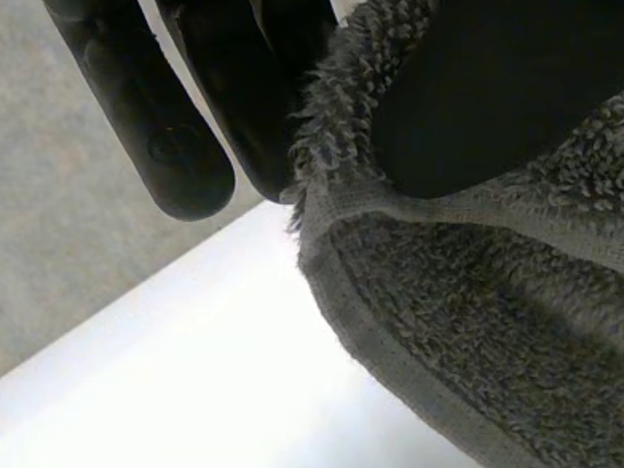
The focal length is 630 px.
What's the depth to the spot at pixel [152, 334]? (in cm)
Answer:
53.6
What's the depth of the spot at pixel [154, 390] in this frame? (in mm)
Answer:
444
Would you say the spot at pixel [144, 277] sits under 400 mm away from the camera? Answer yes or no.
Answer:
No.
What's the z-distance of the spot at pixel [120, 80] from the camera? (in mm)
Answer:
122
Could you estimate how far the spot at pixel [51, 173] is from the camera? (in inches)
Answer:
24.4
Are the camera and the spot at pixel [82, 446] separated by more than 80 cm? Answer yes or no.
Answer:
No.
